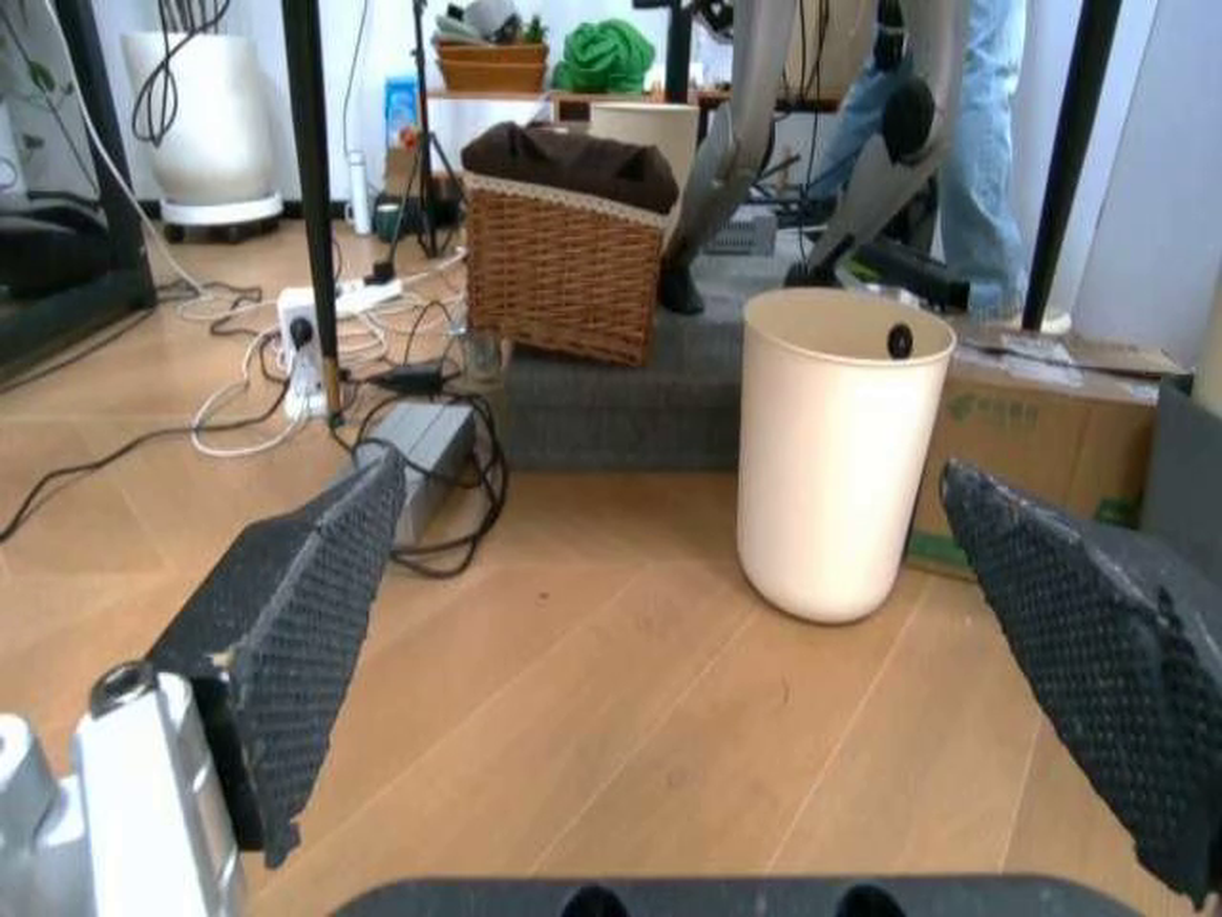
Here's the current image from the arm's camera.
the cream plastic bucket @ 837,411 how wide The cream plastic bucket @ 837,411 measures 19.1 cm across.
